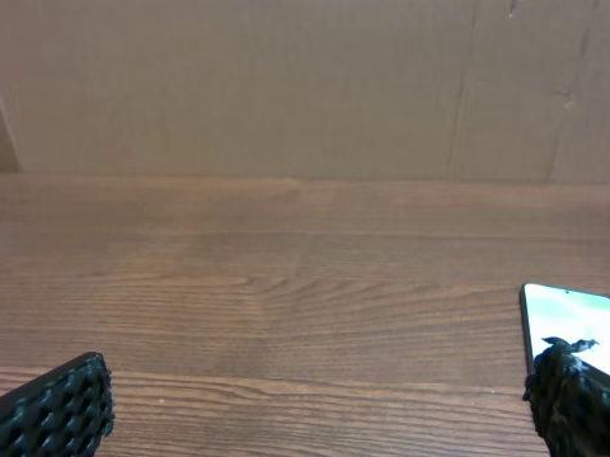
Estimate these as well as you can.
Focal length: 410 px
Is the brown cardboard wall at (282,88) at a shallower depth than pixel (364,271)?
no
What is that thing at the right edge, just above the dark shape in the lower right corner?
It's a flat, pale object with a dark edge, only partly in view.
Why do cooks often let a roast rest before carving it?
Resting helps the meat hold on to more of its juices when it's cut.
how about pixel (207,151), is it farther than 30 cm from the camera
yes
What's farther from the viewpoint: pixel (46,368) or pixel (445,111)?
pixel (445,111)
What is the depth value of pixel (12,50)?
57.5 cm
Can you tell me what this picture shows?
It shows a mostly bare wood-grain surface in front of a brown cardboard-like backdrop, with dark textured gripper fingers at the lower corners and a pale, dark-edged object at the right.
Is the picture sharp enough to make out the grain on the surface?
Yes, the grain is clear.
